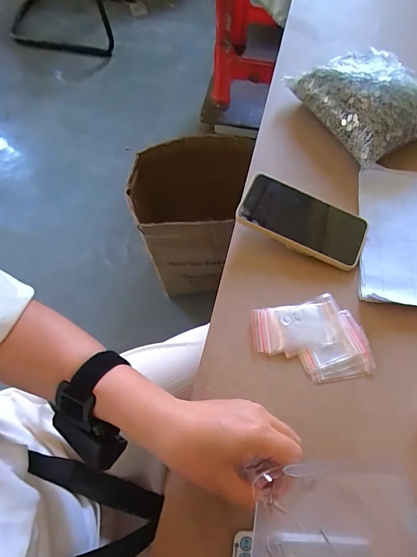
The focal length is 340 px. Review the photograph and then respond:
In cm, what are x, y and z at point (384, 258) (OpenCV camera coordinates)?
(22.4, -2.2, 40.7)

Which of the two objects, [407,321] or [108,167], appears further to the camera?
[108,167]

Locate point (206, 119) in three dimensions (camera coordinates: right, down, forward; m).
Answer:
(0.025, -0.638, 1.606)

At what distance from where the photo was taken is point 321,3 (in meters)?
0.675

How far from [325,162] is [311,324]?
0.813ft

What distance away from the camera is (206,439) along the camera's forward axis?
0.250 metres

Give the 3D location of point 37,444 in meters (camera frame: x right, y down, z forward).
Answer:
(-0.181, 0.187, 0.387)

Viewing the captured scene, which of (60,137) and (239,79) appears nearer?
(239,79)

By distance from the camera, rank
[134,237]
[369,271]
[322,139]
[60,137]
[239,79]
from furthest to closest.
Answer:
[60,137], [239,79], [134,237], [322,139], [369,271]

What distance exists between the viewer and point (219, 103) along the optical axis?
1643 millimetres

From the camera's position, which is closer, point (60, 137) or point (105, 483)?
point (105, 483)

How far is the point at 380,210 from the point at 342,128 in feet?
0.425

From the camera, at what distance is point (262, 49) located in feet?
5.873

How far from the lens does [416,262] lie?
0.396 metres

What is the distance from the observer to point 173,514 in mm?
294

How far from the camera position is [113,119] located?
5.754 feet

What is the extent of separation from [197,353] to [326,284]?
0.181 metres

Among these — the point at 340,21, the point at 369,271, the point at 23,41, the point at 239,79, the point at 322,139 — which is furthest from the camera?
the point at 23,41

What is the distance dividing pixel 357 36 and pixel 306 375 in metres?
0.715

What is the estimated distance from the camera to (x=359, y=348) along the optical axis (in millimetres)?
350

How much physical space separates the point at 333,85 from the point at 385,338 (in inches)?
13.86

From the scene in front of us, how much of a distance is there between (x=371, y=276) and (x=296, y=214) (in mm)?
120

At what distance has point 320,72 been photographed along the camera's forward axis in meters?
0.524
